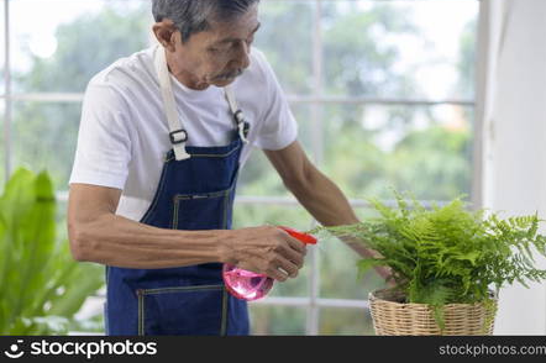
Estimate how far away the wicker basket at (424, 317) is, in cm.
228.0
